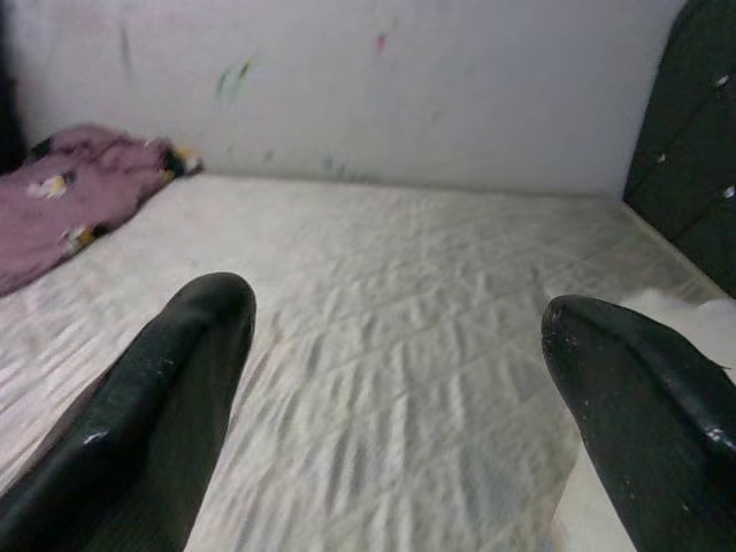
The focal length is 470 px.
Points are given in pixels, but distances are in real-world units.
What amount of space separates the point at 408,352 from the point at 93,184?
0.984 meters

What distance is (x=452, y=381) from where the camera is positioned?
25.21 inches

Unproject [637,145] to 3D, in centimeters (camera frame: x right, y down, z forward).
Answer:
(69.3, -33.5, 120.3)

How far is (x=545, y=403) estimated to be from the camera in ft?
1.998

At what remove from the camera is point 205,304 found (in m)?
0.083

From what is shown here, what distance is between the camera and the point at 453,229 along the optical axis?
1.091 metres

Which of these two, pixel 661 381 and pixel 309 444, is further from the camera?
pixel 309 444

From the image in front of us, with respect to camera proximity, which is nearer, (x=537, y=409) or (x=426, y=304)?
(x=537, y=409)

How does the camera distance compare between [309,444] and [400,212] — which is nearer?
[309,444]

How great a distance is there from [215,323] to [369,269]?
2.731 feet

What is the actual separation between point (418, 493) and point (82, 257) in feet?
2.709

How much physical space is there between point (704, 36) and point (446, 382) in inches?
36.01

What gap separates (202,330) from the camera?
0.245 ft

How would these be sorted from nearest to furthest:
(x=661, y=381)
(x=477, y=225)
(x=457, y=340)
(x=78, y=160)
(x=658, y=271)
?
(x=661, y=381) → (x=457, y=340) → (x=658, y=271) → (x=477, y=225) → (x=78, y=160)

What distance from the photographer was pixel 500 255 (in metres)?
0.976

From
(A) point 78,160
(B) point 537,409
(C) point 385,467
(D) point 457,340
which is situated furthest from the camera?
(A) point 78,160

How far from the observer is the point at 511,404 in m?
0.605

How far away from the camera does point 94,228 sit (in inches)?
39.81

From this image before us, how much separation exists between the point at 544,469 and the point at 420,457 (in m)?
0.139

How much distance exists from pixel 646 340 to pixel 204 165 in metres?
1.504

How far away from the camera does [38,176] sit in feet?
4.000

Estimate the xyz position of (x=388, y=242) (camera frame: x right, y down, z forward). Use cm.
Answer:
(3.8, -7.1, 102.5)

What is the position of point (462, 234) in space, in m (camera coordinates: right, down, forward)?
(0.211, -0.093, 1.072)
